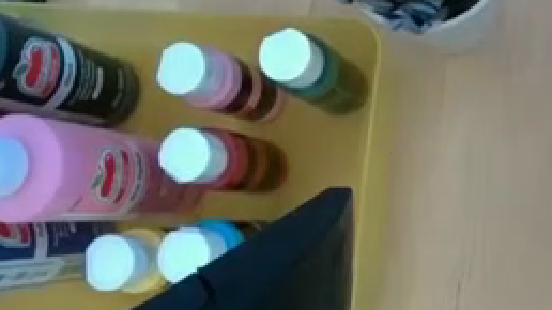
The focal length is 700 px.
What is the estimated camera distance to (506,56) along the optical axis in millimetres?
402

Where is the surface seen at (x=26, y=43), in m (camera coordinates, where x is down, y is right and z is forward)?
(-0.058, -0.124, 0.387)

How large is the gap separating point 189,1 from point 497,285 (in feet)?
0.897

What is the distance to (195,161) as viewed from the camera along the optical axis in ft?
1.167

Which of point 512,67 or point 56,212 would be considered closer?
point 56,212

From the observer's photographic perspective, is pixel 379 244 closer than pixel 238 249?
No

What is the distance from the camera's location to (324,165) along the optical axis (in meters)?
0.437

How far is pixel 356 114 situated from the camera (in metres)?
0.433

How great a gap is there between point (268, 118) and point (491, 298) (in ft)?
0.571

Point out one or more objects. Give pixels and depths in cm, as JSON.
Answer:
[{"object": "yellow tray", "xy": [328, 169], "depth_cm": 43.6}]

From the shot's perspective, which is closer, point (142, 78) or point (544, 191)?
point (544, 191)

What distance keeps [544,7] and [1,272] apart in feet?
1.086

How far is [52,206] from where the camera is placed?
345 mm

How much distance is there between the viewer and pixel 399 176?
0.420m

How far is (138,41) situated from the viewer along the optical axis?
47.8 cm

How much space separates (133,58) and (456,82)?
0.712ft

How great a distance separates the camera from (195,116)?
470mm

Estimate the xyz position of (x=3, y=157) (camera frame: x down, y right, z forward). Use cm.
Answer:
(0.0, -11.2, 32.4)
